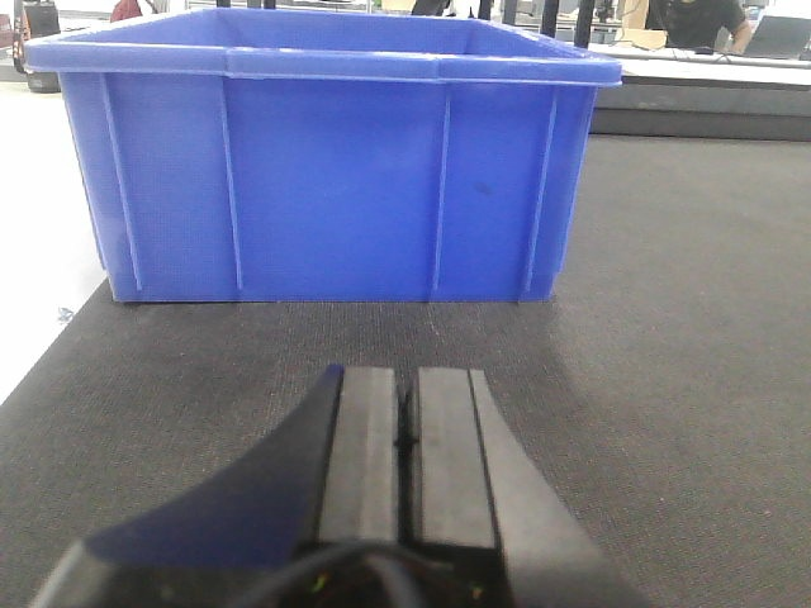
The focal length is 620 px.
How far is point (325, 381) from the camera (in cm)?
11.7
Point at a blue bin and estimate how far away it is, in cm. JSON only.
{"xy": [330, 177], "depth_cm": 39.8}
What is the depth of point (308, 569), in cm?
6.0
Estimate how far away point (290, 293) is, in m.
0.434
